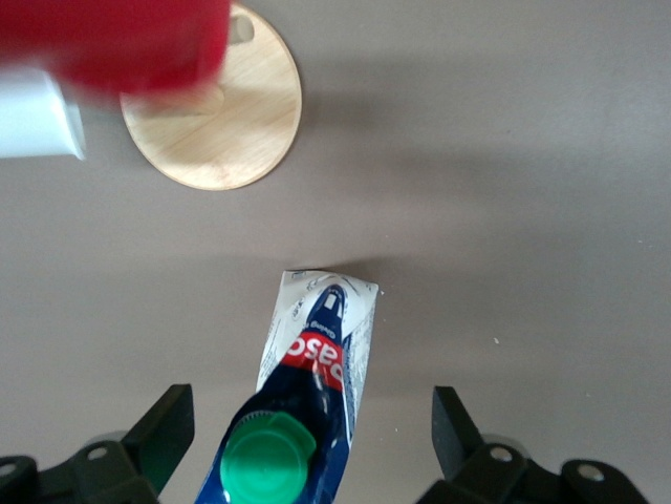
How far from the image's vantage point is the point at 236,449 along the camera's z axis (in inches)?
5.48

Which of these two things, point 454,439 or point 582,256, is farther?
point 582,256

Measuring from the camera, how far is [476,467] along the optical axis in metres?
0.101

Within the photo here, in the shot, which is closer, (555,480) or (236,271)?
(555,480)

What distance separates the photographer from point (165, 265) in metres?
0.321

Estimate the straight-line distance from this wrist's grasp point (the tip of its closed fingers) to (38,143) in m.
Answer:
0.157

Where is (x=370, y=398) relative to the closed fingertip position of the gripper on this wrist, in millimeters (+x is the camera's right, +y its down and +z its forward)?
(37, 59, 182)

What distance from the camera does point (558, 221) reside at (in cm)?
30.6

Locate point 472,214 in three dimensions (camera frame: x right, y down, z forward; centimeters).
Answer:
(10.1, -3.2, 30.6)

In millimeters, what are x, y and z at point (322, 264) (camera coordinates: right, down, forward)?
(-13, 6, 318)

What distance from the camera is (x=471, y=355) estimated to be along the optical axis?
13.18 inches

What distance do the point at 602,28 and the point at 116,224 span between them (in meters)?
0.376

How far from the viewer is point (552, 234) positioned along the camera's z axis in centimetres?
30.9

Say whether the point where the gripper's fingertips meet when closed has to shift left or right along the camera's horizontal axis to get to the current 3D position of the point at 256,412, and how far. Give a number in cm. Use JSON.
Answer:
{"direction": "left", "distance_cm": 2.0}

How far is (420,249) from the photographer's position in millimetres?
314

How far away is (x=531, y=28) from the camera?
0.274 m

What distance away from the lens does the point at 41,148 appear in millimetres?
169

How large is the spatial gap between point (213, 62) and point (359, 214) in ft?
0.522

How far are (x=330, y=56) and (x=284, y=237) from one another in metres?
0.134

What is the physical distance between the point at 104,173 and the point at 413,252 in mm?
242

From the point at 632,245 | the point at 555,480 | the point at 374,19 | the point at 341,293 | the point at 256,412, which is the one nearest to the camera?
the point at 555,480

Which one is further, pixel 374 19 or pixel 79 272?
pixel 79 272

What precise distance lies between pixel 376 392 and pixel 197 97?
264mm

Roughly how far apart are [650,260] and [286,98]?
0.302 meters

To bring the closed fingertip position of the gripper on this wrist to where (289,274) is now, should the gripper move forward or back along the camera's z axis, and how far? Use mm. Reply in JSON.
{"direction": "forward", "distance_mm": 155}

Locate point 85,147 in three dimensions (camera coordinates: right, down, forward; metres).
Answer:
(-0.188, -0.081, 0.299)

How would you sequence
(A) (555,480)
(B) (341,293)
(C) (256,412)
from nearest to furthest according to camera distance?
1. (A) (555,480)
2. (C) (256,412)
3. (B) (341,293)
